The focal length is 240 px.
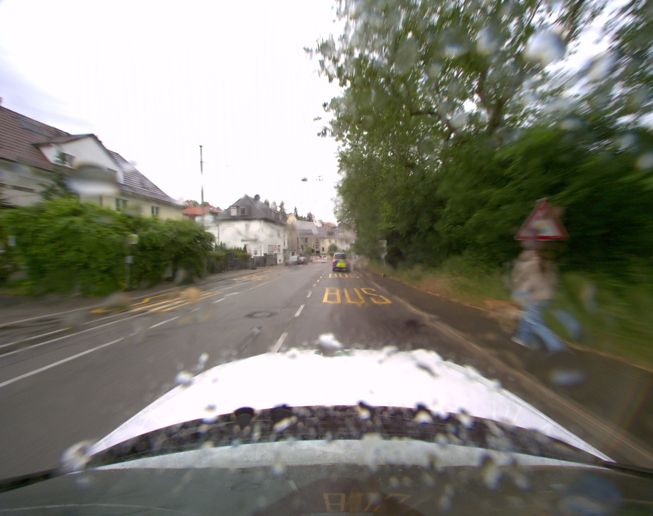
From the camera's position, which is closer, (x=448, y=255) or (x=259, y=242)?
(x=448, y=255)

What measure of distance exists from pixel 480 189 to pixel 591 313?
16.0 feet

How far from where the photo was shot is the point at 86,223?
380 inches

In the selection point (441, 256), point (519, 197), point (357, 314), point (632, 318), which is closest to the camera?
point (632, 318)

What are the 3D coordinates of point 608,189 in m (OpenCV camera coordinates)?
(6.61, -1.58, 5.81)

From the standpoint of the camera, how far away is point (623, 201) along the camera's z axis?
236 inches

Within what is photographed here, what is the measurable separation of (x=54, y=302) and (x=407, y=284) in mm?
13838

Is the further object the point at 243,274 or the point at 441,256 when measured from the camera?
the point at 243,274

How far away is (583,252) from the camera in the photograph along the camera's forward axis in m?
6.67

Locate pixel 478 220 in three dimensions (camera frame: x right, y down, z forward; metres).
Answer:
(4.42, -1.07, 7.33)

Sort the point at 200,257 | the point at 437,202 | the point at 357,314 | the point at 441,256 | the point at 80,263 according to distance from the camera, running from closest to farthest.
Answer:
the point at 357,314 < the point at 80,263 < the point at 437,202 < the point at 441,256 < the point at 200,257

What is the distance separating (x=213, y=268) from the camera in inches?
796

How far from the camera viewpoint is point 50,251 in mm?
9164

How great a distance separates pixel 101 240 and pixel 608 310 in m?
15.1

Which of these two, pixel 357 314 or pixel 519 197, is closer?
pixel 357 314

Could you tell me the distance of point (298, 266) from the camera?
113ft

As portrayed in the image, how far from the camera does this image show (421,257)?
15.5m

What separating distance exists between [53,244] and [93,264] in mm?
1340

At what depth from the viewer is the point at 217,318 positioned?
21.0 ft

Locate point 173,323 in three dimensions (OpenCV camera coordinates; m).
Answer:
(-3.83, 1.59, 5.93)

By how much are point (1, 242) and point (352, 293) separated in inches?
636

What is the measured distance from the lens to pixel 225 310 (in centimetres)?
712

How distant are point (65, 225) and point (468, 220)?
14139 mm
